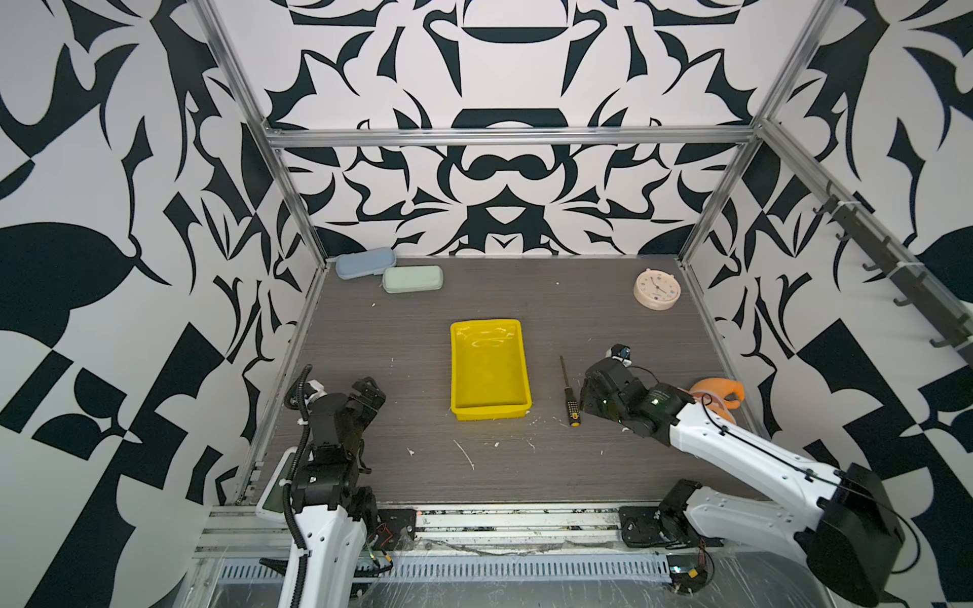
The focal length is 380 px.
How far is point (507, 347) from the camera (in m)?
1.022
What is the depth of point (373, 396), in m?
0.745
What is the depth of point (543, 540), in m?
0.746
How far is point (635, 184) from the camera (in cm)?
107.8
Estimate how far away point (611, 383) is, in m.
0.633
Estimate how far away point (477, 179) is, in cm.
107.4
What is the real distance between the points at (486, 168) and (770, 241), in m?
0.723
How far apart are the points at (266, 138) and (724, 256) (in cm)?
124.8
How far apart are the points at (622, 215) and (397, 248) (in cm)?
71.4
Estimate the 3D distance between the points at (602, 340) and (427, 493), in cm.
57.5
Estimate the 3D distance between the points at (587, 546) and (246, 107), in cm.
118.1
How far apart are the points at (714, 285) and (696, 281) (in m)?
0.096
